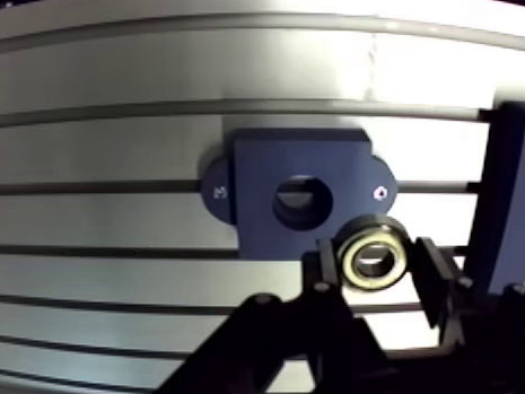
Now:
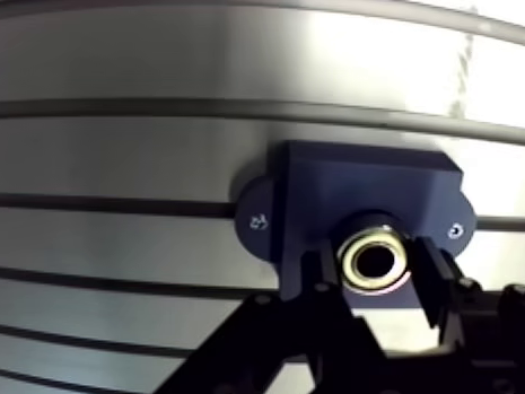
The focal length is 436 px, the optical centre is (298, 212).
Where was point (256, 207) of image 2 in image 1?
[217, 181]
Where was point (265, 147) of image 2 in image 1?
[222, 134]
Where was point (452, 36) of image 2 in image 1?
[361, 37]
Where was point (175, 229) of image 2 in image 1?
[159, 203]
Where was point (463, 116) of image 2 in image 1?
[375, 99]
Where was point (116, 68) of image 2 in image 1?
[107, 82]
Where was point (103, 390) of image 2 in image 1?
[108, 350]
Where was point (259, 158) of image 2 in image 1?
[218, 143]
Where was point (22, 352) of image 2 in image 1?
[39, 320]
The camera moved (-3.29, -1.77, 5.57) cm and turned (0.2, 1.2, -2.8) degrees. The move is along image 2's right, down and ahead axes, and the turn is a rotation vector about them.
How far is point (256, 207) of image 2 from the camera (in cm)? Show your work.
In image 1: (217, 181)
Lens distortion: small
Corrected for the turn = (217, 181) rotated by (-0.2, -1.2, 2.8) degrees = (209, 178)
Parallax in x = 209 − 256 = -47 px
Pixels from centre = 209 − 298 = -89 px
Depth = (focal length × move right − pixels from centre × move ahead) / parallax = (436 × (-3.29) − (-89) × 5.57) / (-47) = (-1434.44 − (-495.73)) / (-47) = -938.71 / (-47) = 20.0 cm
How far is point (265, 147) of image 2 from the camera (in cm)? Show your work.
In image 1: (222, 134)
Lens distortion: small
Corrected for the turn = (222, 134) rotated by (-0.2, -1.2, 2.8) degrees = (216, 131)
Parallax in x = 216 − 265 = -49 px
Pixels from centre = 216 − 298 = -82 px
Depth = (focal length × move right − pixels from centre × move ahead) / parallax = (436 × (-3.29) − (-82) × 5.57) / (-49) = (-1434.44 − (-456.74)) / (-49) = -977.7 / (-49) = 20.0 cm
